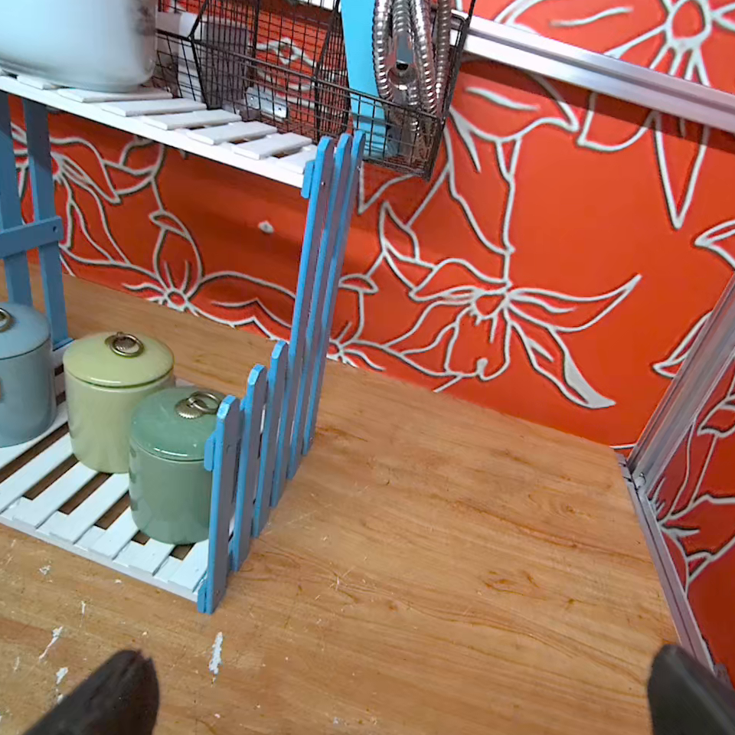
Is 0.7 meters more than the distance from the fingertips to the small sage green canister at [175, 421]? Write 1 for yes and 0 for no. 1
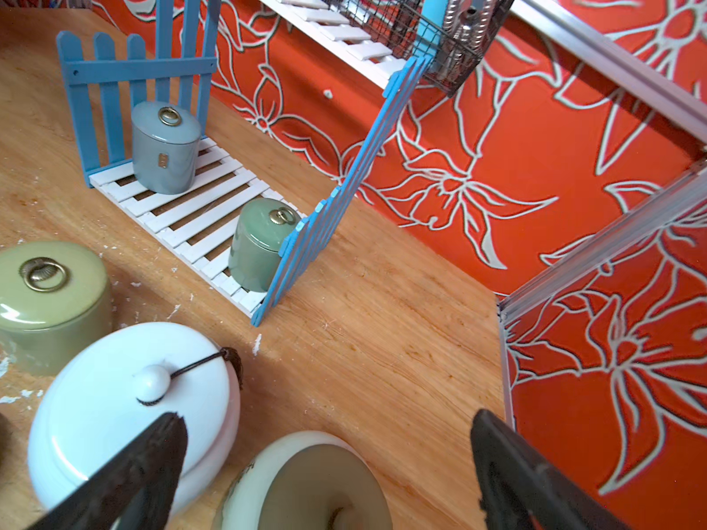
Is 0.3 meters more than the distance from the fingertips to the small sage green canister at [41, 289]? Write 1 for yes and 0 for no. 1
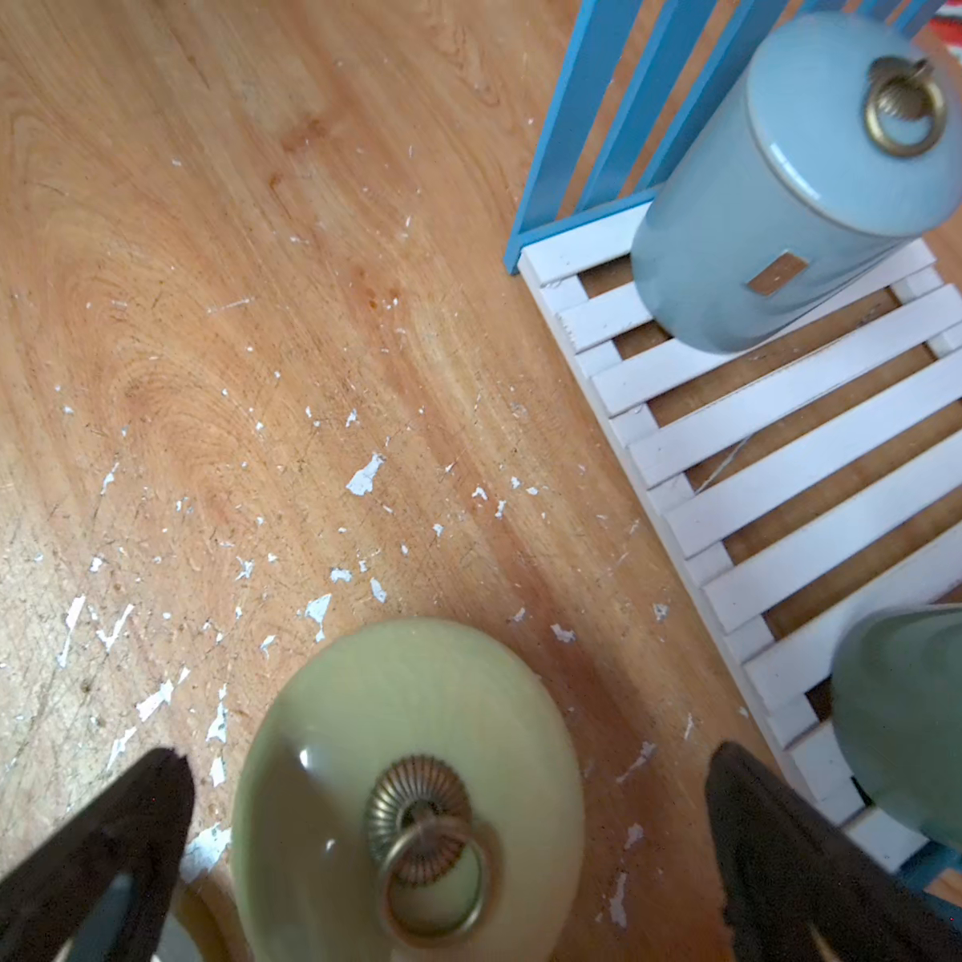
Is 0.1 meters more than the distance from the fingertips to the small metal plate at [789, 265]? Write 1 for yes and 0 for no. 0
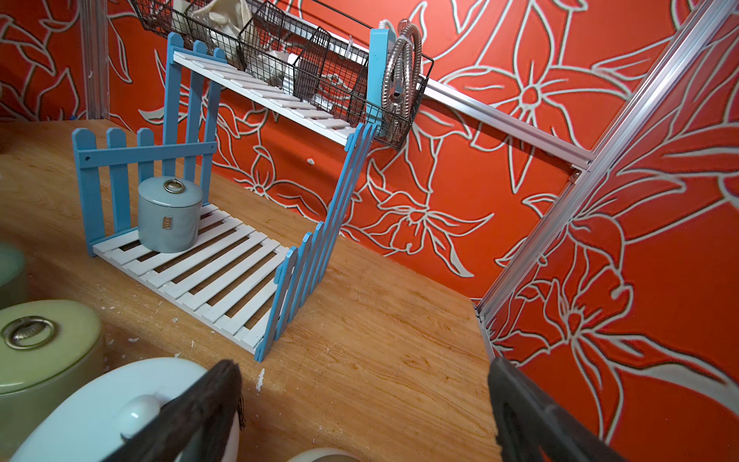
Is 0.26 meters more than the distance from the fingertips to the small sage green canister at [170, 198]? Write 1 for yes and 0 for no. 0
